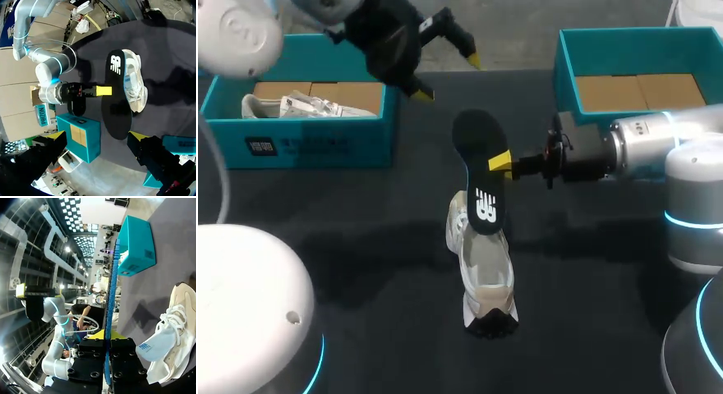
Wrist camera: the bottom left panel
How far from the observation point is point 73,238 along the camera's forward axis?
20.209 feet

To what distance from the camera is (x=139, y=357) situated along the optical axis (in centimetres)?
33.8

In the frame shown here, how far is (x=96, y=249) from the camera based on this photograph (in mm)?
6218

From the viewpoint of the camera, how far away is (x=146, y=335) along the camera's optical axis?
34.0 cm

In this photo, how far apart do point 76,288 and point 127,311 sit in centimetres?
727.8

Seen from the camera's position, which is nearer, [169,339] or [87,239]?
[169,339]

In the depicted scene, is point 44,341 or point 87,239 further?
point 87,239

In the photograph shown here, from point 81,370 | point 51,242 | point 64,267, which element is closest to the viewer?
point 81,370

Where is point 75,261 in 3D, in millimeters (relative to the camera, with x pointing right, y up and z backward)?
(-2278, 3302, -7622)

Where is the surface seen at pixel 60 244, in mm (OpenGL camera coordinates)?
(-3146, 4144, -5509)

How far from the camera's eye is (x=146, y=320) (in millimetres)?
363

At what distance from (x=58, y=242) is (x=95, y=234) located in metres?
2.936

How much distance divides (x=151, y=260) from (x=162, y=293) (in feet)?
0.520

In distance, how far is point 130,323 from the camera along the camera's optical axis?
56.2 cm

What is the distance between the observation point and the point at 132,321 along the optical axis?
1.746 feet

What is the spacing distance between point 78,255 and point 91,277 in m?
2.865

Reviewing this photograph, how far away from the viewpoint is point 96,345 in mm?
74

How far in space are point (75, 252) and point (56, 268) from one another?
2.563 meters

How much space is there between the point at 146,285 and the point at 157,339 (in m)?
0.346

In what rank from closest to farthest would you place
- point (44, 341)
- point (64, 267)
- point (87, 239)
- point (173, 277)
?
point (173, 277), point (44, 341), point (87, 239), point (64, 267)

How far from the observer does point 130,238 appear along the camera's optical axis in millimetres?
295

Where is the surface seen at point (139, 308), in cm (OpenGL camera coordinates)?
(24.1, -6.9, -45.1)

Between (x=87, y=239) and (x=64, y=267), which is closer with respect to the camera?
(x=87, y=239)
